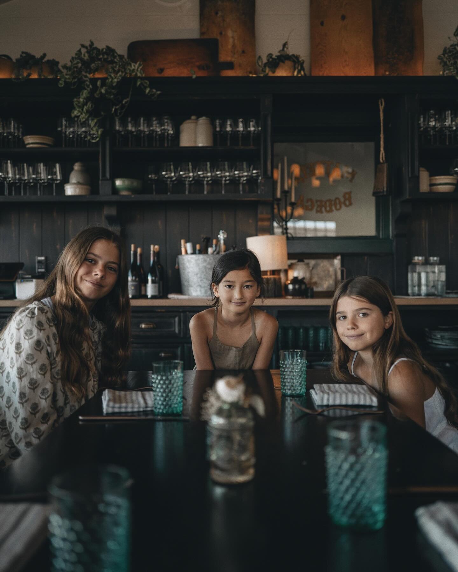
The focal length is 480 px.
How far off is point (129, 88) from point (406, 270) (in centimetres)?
250

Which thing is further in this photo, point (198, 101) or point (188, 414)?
point (198, 101)

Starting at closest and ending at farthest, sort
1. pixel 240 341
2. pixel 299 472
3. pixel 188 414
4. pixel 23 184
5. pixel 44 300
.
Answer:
pixel 299 472 → pixel 188 414 → pixel 44 300 → pixel 240 341 → pixel 23 184

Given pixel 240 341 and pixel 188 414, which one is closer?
pixel 188 414

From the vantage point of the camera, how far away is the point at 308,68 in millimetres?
3834

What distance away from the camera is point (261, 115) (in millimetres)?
3502

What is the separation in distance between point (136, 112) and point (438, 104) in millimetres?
2307

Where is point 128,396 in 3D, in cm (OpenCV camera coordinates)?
(-25, 28, 121)

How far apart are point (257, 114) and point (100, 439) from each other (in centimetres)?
338

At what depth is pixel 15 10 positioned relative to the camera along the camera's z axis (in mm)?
3926

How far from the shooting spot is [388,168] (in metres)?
3.50

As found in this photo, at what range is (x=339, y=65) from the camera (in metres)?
3.76

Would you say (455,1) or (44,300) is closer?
(44,300)

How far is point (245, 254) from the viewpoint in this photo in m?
2.15

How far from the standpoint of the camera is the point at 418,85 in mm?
3447

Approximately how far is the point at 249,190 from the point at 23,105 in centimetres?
183

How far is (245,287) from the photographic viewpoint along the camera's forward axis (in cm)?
209

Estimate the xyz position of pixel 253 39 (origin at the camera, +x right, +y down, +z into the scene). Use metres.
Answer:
(0.19, -1.96, 3.81)

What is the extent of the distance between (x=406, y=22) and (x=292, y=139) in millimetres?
1249

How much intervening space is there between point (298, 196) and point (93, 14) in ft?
7.33

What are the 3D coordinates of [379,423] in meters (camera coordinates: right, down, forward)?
(0.33, 0.30, 1.04)

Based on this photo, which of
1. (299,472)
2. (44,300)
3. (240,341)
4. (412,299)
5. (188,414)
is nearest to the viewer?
(299,472)

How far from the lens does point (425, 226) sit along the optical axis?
151 inches
